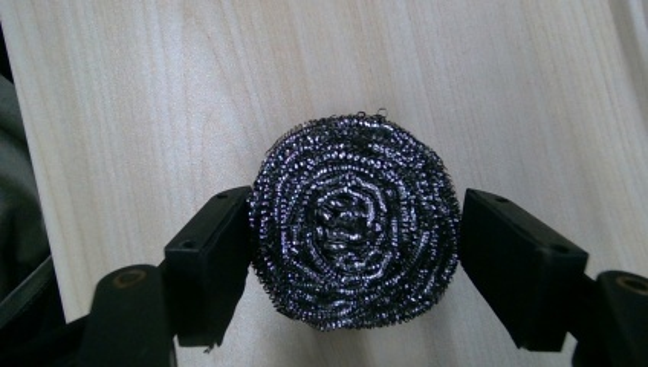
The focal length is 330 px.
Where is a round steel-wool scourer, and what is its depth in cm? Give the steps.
Pixel: (353, 205)
Edge pixels: (348, 116), (362, 328)
Apparent size = √((362 − 348)² + (328 − 116)²) = 212 px
Real size ≈ 5.6 cm
Depth = focal length × real size ÷ apparent size = 330 × 5.6 ÷ 212 = 8.7 cm
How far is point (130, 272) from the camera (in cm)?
6.4
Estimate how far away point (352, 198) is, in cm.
8.4
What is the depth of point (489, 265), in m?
0.08
